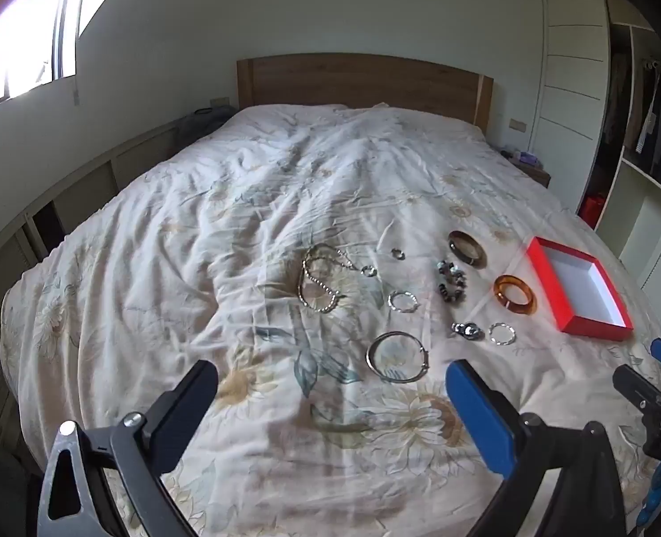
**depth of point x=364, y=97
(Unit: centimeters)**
163.8cm.

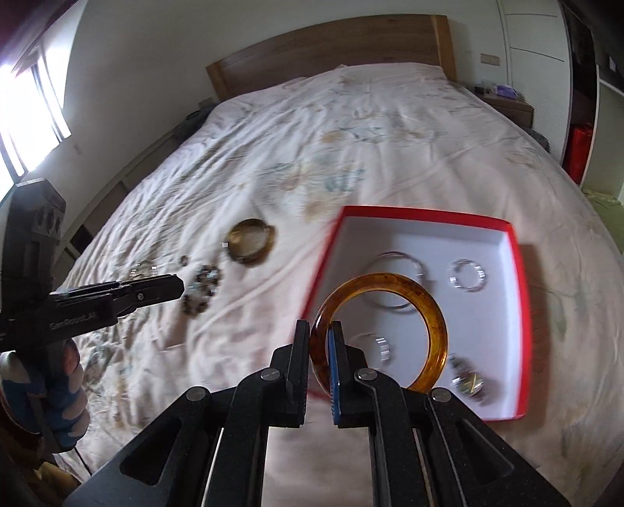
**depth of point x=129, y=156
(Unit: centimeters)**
126.3cm.

